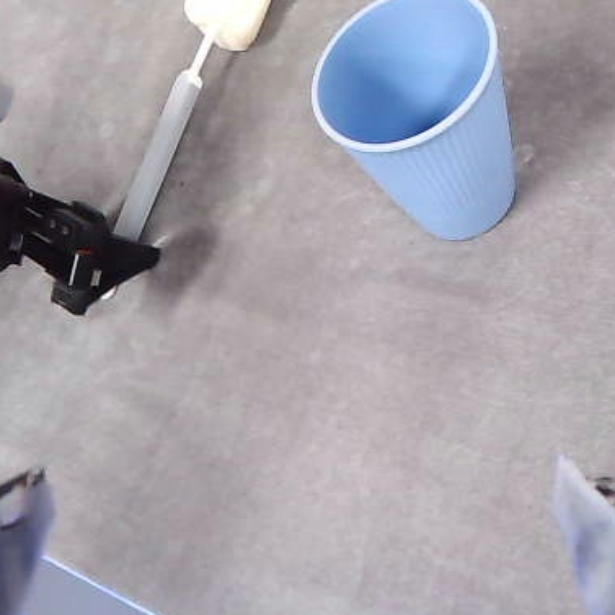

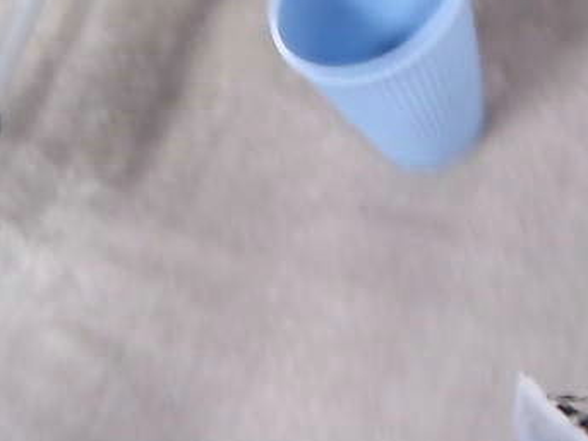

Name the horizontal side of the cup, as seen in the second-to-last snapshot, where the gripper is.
left
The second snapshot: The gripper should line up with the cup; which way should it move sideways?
right
